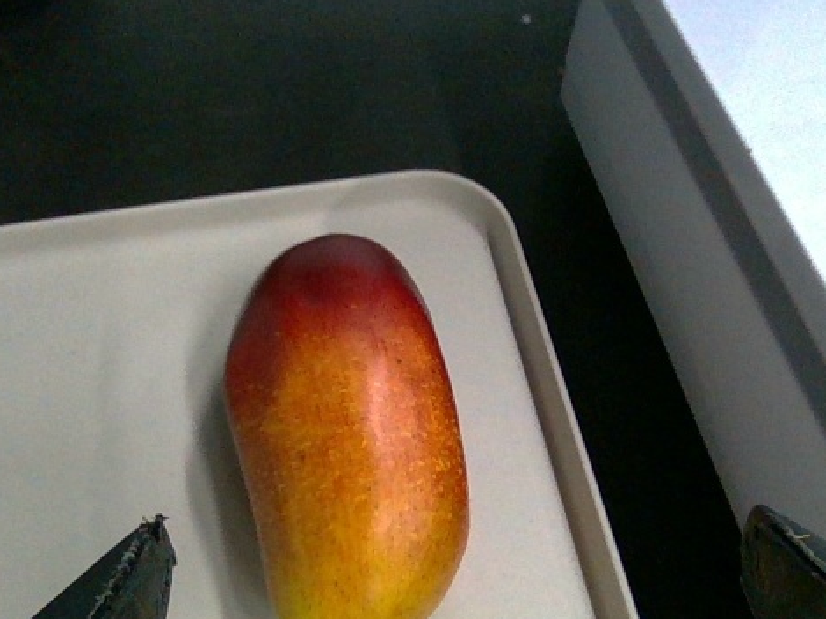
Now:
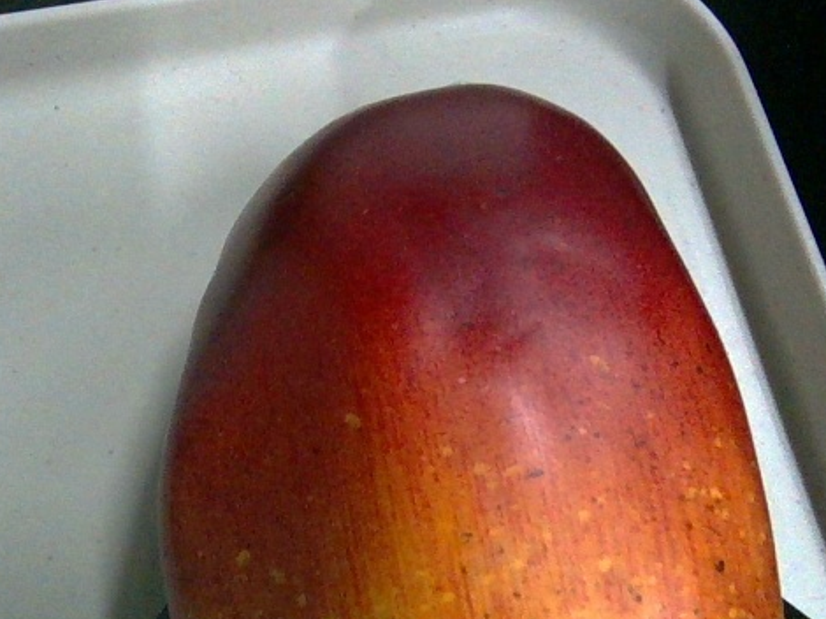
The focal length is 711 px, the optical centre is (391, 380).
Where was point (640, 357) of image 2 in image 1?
[400, 309]
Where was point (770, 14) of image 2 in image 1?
[548, 204]
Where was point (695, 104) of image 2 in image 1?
[498, 244]
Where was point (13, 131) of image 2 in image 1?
[165, 253]
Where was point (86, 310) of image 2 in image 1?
[194, 333]
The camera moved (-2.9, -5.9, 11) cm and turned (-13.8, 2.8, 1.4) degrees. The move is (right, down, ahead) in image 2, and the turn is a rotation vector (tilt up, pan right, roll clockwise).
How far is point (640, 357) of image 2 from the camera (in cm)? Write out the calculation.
Match in image 1: (400, 309)
Lens distortion: small
Without the rotation = (400, 309) rotated by (13.8, -2.8, -1.4) degrees = (361, 128)
Disparity in x = 361 − 640 = -279 px
Pixels from centre = 361 − 391 = -30 px
Depth = (focal length × move right − pixels from centre × move ahead) / disparity = (711 × (-2.9) − (-30) × 11) / (-279) = (-2061.9 − (-330)) / (-279) = -1731.9 / (-279) = 6.2 cm
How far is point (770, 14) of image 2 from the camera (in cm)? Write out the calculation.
Match in image 1: (548, 204)
Lens distortion: small
Without the rotation = (548, 204) rotated by (13.8, -2.8, -1.4) degrees = (518, 6)
Disparity in x = 518 − 770 = -252 px
Pixels from centre = 518 − 391 = 127 px
Depth = (focal length × move right − pixels from centre × move ahead) / disparity = (711 × (-2.9) − 127 × 11) / (-252) = (-2061.9 − 1397) / (-252) = -3458.9 / (-252) = 13.7 cm
